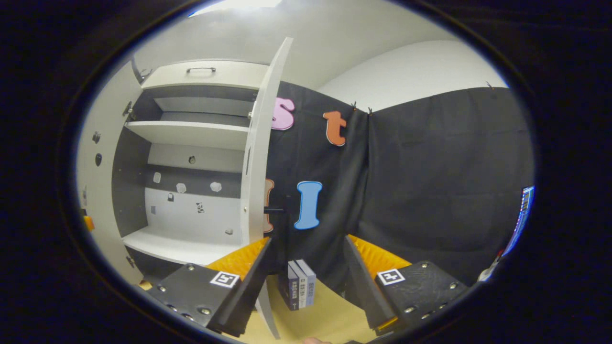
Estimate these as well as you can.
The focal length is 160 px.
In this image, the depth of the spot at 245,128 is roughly 39.7 cm.
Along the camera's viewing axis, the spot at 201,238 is 49.8 cm out.
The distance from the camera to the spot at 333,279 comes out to 75.2 cm.
